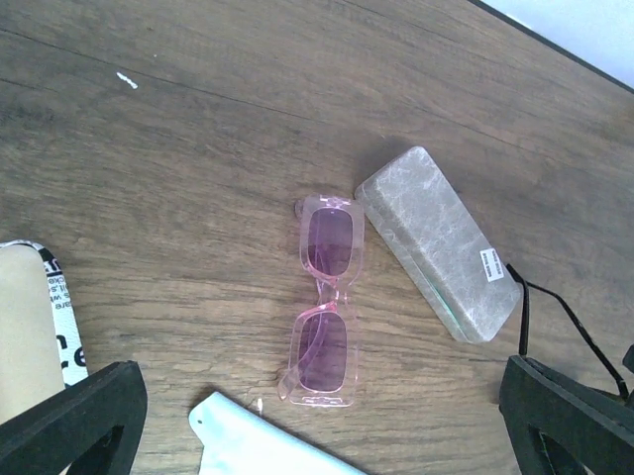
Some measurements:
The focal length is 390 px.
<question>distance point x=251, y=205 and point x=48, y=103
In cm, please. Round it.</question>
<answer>about 14 cm</answer>
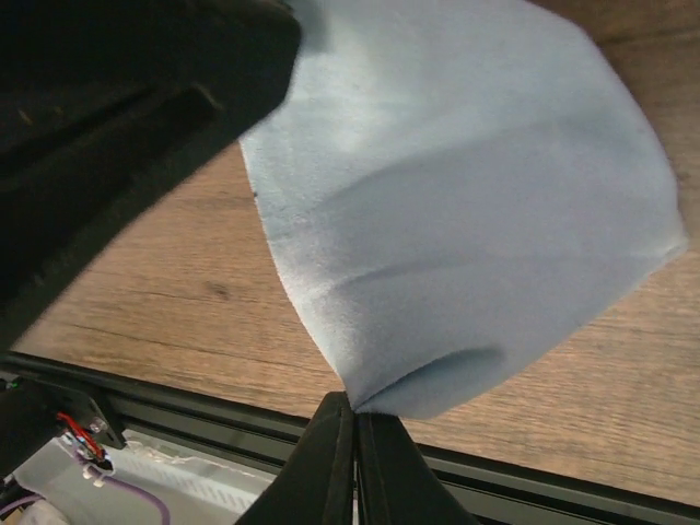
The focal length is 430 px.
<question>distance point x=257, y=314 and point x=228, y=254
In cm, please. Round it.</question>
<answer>about 4 cm</answer>
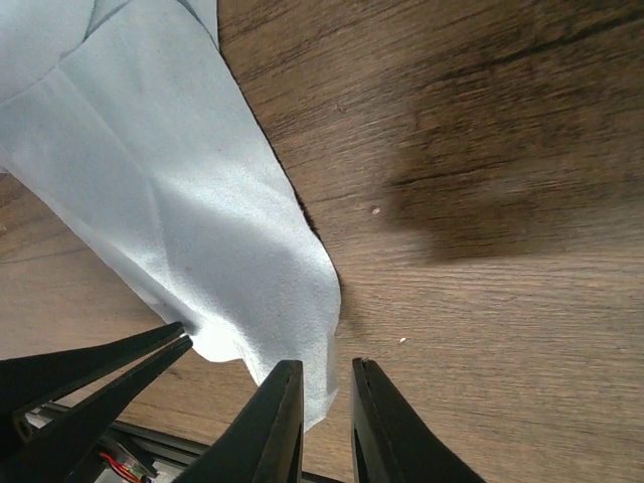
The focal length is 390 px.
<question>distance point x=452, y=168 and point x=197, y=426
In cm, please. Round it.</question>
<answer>about 27 cm</answer>
